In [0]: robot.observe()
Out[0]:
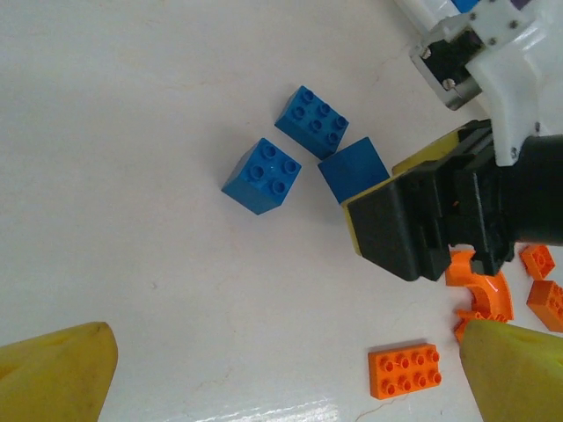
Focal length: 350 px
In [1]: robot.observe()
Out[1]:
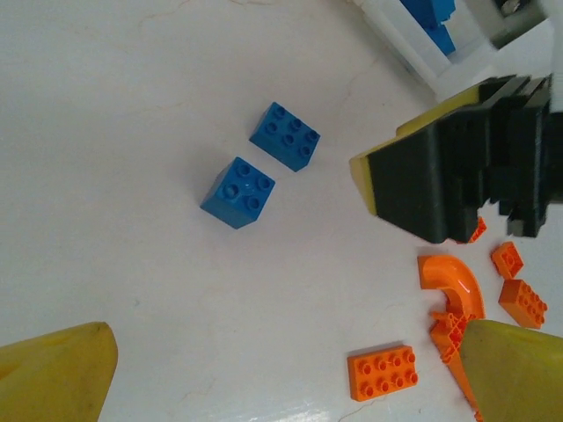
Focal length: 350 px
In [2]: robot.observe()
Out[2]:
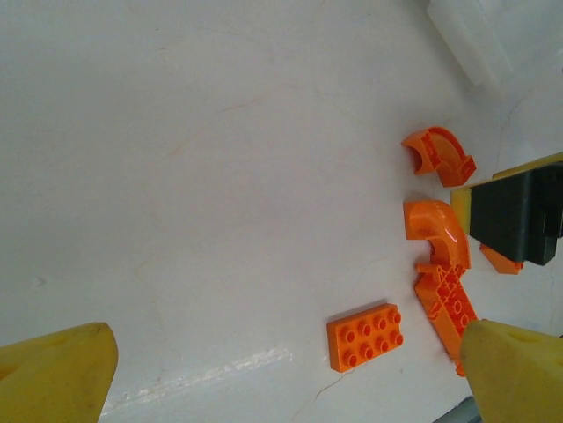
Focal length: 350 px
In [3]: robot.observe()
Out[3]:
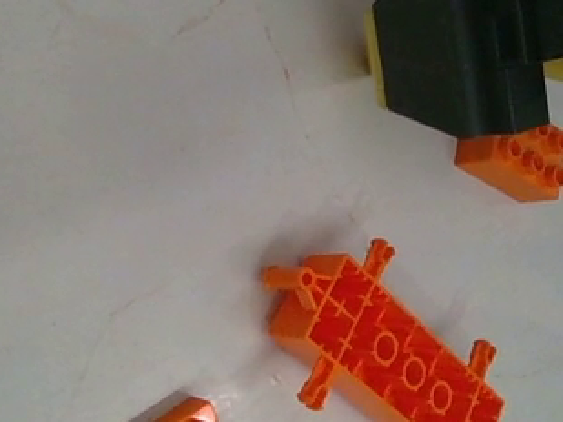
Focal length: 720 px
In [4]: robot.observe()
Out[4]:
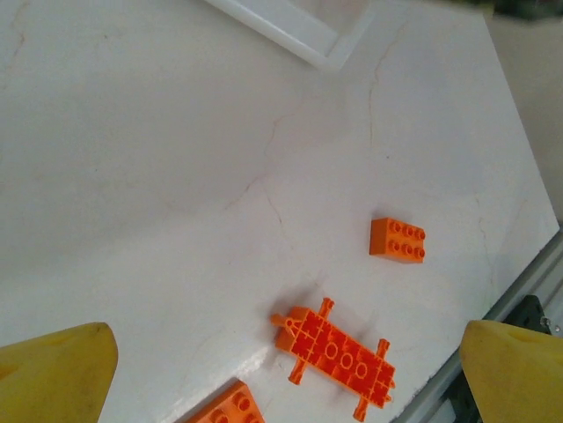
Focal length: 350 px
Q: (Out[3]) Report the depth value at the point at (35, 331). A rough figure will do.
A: about 19cm
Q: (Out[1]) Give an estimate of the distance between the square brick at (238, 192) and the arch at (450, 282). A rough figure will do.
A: about 23cm
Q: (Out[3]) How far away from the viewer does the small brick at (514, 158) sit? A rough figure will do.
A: about 29cm
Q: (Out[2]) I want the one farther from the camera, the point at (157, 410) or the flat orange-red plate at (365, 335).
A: the flat orange-red plate at (365, 335)
